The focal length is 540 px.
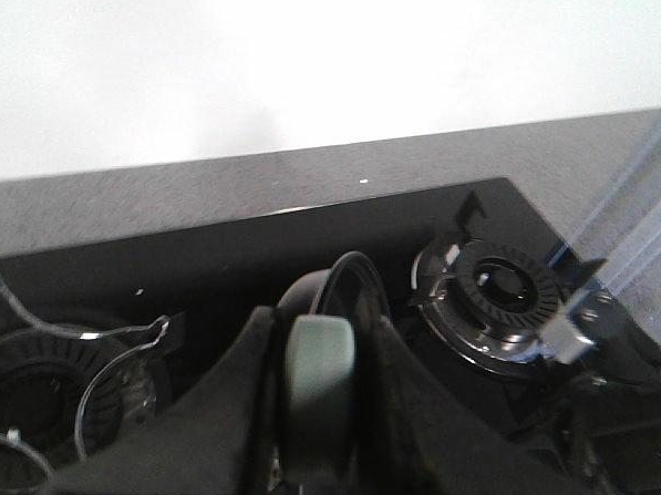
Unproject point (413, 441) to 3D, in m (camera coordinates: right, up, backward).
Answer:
(0.011, -0.026, -0.074)

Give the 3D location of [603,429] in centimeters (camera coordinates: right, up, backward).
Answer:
(16.0, -10.6, -32.6)

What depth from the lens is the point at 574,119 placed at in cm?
88.9

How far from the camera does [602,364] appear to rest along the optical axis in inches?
12.96

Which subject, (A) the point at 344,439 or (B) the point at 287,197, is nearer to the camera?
(A) the point at 344,439

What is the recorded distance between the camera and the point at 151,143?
583 mm

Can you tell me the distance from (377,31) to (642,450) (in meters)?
0.461

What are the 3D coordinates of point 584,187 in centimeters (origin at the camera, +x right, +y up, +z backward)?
(35.5, 8.4, -76.7)

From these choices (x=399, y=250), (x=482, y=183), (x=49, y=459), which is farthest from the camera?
(x=482, y=183)

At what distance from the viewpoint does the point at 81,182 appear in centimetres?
56.2

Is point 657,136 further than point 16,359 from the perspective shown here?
Yes

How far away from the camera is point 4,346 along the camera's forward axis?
37.7cm

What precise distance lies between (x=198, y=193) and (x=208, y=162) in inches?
2.14

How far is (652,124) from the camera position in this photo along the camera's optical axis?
937 mm

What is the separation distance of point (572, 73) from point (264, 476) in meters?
0.851

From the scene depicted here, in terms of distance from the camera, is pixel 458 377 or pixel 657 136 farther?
pixel 657 136

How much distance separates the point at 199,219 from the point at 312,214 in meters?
0.125

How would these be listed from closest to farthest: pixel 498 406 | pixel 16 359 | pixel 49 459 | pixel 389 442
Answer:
pixel 389 442
pixel 49 459
pixel 16 359
pixel 498 406

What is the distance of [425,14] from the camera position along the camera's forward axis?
0.596 metres

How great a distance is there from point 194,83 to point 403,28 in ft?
0.781

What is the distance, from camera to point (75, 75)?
487 millimetres

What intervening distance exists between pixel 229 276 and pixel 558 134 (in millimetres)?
588

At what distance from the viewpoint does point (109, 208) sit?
0.548 metres
